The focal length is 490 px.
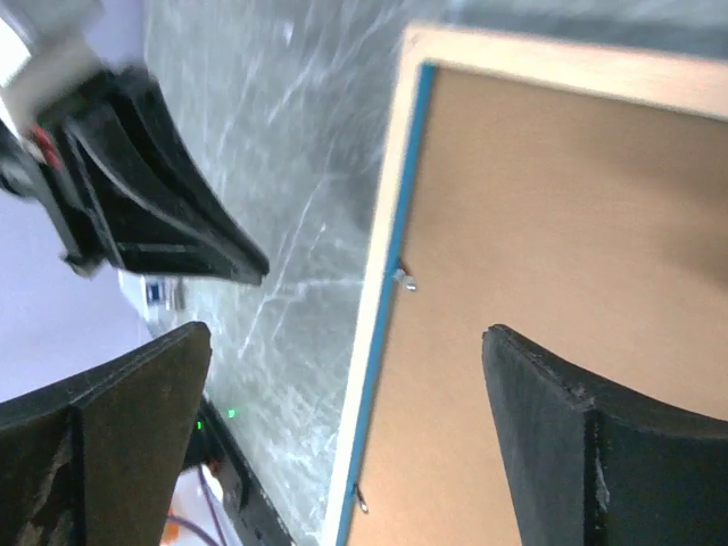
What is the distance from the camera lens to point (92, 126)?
0.724ft

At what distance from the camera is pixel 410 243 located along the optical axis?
279 millimetres

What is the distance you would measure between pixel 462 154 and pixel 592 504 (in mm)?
188

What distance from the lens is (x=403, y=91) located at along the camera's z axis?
9.86 inches

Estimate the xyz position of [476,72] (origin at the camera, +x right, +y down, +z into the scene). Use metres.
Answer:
(0.051, -0.092, 0.225)

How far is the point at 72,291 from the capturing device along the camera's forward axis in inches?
28.25

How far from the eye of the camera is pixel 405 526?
1.082ft

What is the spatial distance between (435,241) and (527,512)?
6.72 inches

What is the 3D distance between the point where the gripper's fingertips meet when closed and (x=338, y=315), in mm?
203

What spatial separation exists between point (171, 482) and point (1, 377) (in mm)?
780

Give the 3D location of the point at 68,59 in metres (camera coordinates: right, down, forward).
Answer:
(-0.132, -0.095, 0.218)

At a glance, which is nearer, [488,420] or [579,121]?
[579,121]

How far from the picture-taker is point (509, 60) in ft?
0.667

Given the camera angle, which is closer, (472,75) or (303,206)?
(472,75)

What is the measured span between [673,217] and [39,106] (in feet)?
0.869

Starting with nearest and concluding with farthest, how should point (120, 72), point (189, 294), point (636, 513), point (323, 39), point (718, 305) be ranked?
point (636, 513) < point (718, 305) < point (120, 72) < point (323, 39) < point (189, 294)

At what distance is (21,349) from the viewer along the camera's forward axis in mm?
718

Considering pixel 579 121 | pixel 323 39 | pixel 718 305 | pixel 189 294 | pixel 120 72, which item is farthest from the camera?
pixel 189 294

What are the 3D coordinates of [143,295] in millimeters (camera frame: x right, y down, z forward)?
(-267, 27, 598)

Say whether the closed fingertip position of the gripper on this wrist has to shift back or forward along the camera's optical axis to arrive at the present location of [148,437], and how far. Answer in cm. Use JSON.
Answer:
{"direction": "back", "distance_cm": 4.3}

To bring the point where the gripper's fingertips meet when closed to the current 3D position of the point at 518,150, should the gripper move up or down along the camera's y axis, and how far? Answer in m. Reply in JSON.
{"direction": "up", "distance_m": 0.072}

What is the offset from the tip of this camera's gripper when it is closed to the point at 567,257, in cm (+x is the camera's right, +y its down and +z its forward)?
(9.1, -2.4, 5.7)

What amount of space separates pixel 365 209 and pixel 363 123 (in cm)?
5.1

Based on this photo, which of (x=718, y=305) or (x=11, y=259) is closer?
(x=718, y=305)

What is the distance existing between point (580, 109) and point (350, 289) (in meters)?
0.185

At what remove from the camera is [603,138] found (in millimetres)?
186

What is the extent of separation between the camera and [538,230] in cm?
21.4
